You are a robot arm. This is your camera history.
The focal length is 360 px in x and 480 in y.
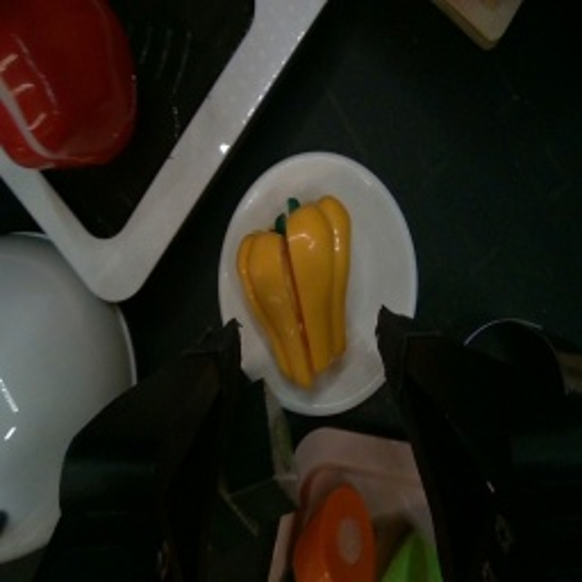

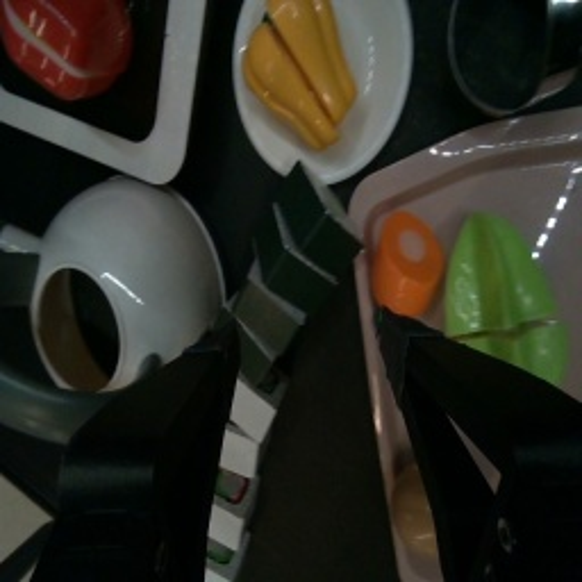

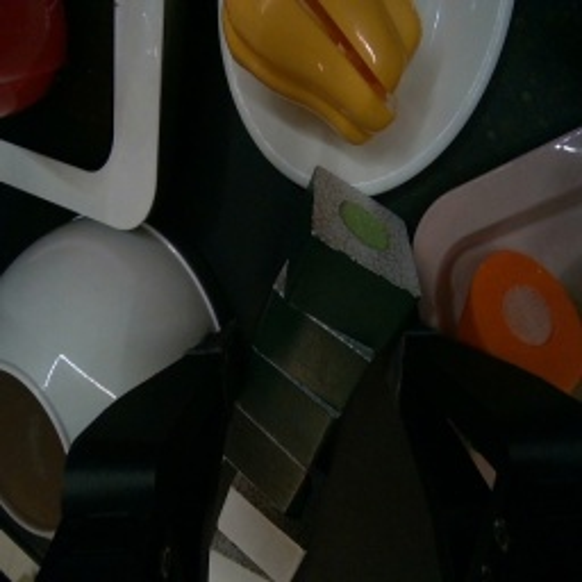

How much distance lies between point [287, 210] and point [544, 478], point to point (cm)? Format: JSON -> {"value_cm": 11.3}
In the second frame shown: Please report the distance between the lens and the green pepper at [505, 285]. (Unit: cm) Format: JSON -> {"value_cm": 18.8}
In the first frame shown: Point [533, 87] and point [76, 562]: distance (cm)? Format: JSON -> {"value_cm": 23.6}
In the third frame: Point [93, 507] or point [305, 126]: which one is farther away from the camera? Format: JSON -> {"value": "point [305, 126]"}
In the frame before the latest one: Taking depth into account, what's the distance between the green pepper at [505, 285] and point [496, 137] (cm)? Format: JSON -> {"value_cm": 6.0}
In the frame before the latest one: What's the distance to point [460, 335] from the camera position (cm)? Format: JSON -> {"value_cm": 19.9}
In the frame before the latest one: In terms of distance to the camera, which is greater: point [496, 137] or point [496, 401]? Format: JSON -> {"value": "point [496, 137]"}
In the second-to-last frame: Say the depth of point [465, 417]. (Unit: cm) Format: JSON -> {"value_cm": 8.6}
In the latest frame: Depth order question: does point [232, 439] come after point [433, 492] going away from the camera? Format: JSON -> {"value": true}
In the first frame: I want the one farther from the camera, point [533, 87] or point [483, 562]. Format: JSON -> {"value": "point [533, 87]"}
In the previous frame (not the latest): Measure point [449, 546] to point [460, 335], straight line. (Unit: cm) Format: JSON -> {"value_cm": 11.7}
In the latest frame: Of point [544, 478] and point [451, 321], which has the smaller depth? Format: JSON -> {"value": "point [544, 478]"}
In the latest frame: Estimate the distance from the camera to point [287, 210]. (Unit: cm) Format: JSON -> {"value_cm": 15.5}
